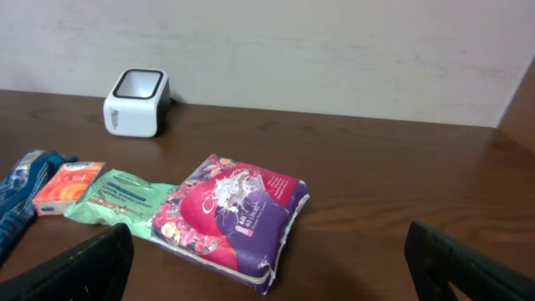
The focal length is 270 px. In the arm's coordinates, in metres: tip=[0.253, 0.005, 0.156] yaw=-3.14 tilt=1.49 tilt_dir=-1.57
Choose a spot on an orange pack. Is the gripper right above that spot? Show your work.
Orange pack: pixel (63, 189)
Where the gripper would land: below the picture
Gap right in the picture ≈ -0.223 m
Gap up in the picture ≈ 0.175 m
Picture right, in the arm's axes = (cos(yaw), sin(yaw)) = (cos(-3.14), sin(-3.14)) = (-1.000, -0.002)
Picture up, in the arm's axes = (-sin(yaw), cos(yaw)) = (0.002, -1.000)
Move = gap right × picture right + gap up × picture up = -0.223 × (-1.000, -0.002) + 0.175 × (0.002, -1.000) = (0.223, -0.175) m
Goal = tip + move = (0.253, 0.005) + (0.223, -0.175) = (0.476, -0.170) m
Distance to move = √(0.223² + (-0.175)²) = 0.283 m
Lined up (within 0.02 m)? 0.283 ≥ 0.02, so no
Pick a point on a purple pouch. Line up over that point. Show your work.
Purple pouch: pixel (223, 220)
Where the gripper would land: below the picture
Gap right in the picture ≈ -0.034 m
Gap up in the picture ≈ 0.116 m
Picture right, in the arm's axes = (cos(yaw), sin(yaw)) = (cos(-3.14), sin(-3.14)) = (-1.000, -0.002)
Picture up, in the arm's axes = (-sin(yaw), cos(yaw)) = (0.002, -1.000)
Move = gap right × picture right + gap up × picture up = -0.034 × (-1.000, -0.002) + 0.116 × (0.002, -1.000) = (0.034, -0.116) m
Goal = tip + move = (0.253, 0.005) + (0.034, -0.116) = (0.287, -0.111) m
Distance to move = √(0.034² + (-0.116)²) = 0.121 m
Lined up already (within 0.02 m)? 0.121 ≥ 0.02, so no
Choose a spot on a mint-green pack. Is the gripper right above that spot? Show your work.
Mint-green pack: pixel (121, 199)
Where the gripper would land: below the picture
Gap right in the picture ≈ -0.154 m
Gap up in the picture ≈ 0.165 m
Picture right, in the arm's axes = (cos(yaw), sin(yaw)) = (cos(-3.14), sin(-3.14)) = (-1.000, -0.002)
Picture up, in the arm's axes = (-sin(yaw), cos(yaw)) = (0.002, -1.000)
Move = gap right × picture right + gap up × picture up = -0.154 × (-1.000, -0.002) + 0.165 × (0.002, -1.000) = (0.154, -0.165) m
Goal = tip + move = (0.253, 0.005) + (0.154, -0.165) = (0.407, -0.160) m
Distance to move = √(0.154² + (-0.165)²) = 0.226 m
Lined up (within 0.02 m)? 0.226 ≥ 0.02, so no
